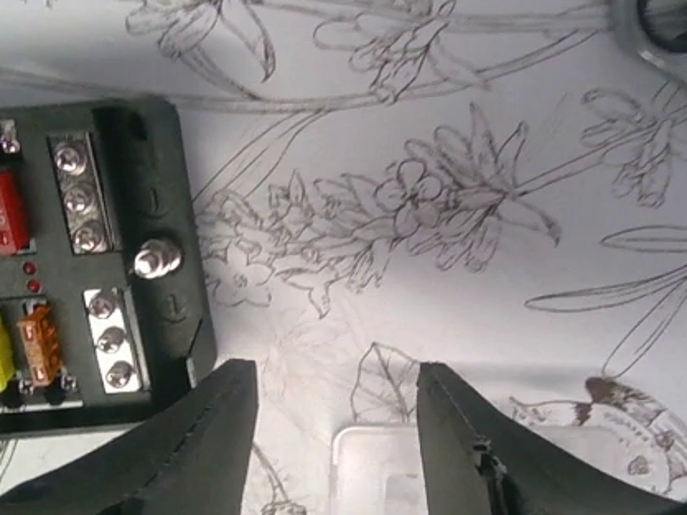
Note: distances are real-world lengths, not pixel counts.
Q1. How far is pixel (579, 477) from pixel (210, 504)?
A1. 2.2 inches

Q2. How far is pixel (210, 71) from pixel (338, 369)?
A2. 3.8 inches

Q3. How far is pixel (318, 60) from pixel (575, 486)?
A3. 5.4 inches

Q4. camera to pixel (318, 60) distance pls
A4. 7.1 inches

